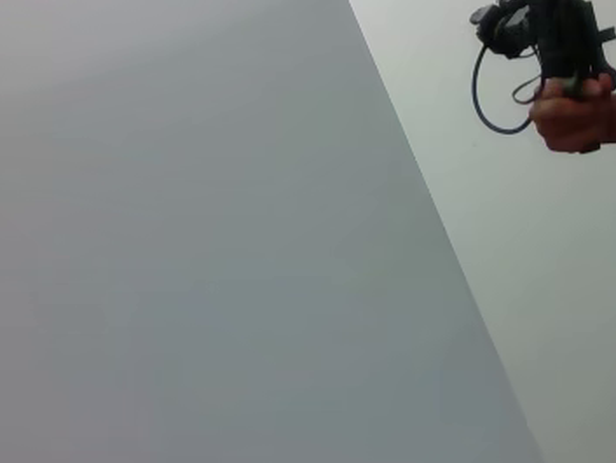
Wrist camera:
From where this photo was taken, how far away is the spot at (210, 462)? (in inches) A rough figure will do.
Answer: ~32 in
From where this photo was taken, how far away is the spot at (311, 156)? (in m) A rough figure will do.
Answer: ~0.82 m
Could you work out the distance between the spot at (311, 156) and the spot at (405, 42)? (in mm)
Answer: ~1352 mm
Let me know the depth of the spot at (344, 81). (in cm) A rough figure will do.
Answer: ~82 cm
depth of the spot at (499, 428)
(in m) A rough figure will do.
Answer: ~0.78 m
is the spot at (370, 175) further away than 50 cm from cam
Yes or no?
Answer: yes
